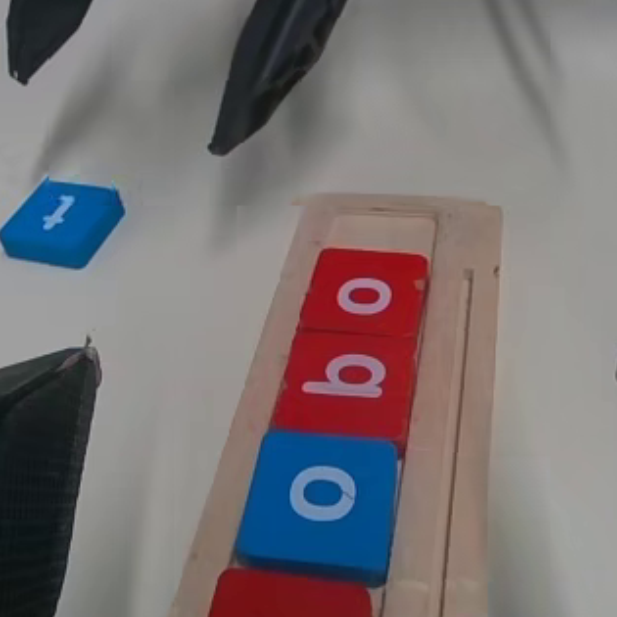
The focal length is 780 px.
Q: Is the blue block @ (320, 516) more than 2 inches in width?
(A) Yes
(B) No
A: (B)
